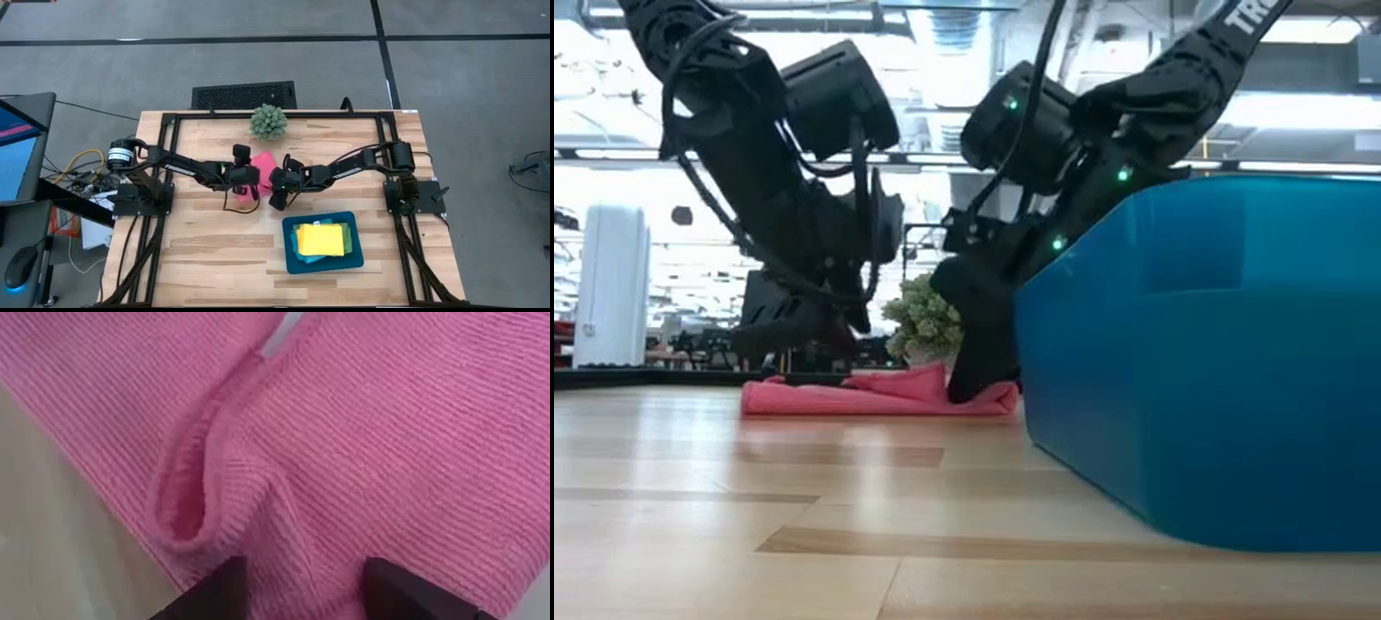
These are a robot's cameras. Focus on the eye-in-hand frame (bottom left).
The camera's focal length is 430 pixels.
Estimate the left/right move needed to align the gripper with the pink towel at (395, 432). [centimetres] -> That's 2.5 centimetres right.
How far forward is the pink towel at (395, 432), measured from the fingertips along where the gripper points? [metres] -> That'd be 0.020 metres.
